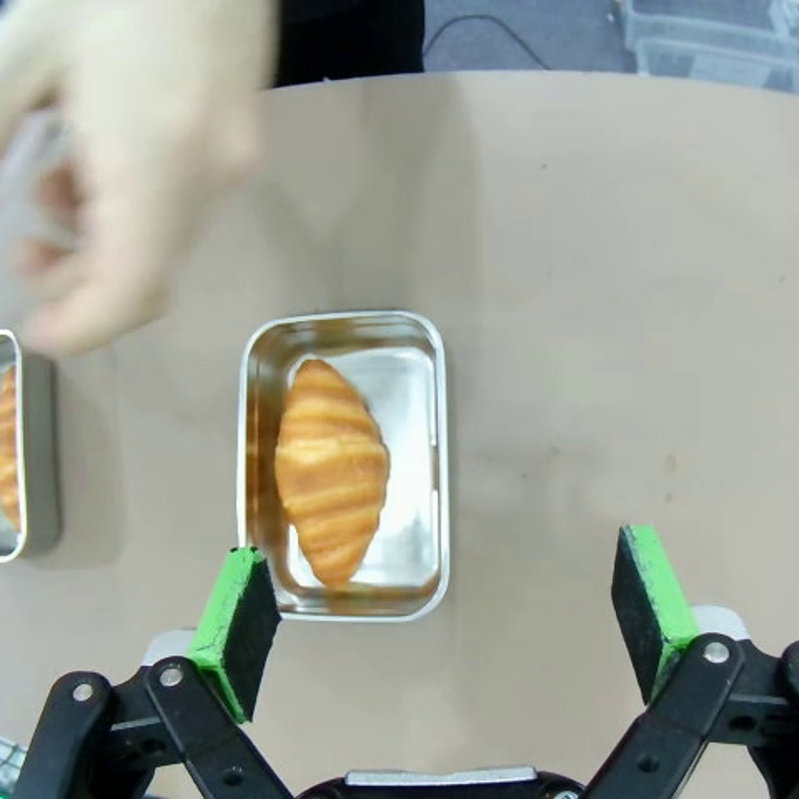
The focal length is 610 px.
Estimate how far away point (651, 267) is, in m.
0.397
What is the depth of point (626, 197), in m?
0.406
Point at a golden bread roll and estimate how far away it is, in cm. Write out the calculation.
Pixel: (330, 458)
Endpoints: (331, 367), (331, 585)
Span in pixels = 585 - 367 = 218 px
True span ≈ 13.8 cm
Depth = focal length * true span / span in pixels = 610 * 13.8 / 218 = 38.6 cm
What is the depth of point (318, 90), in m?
0.448
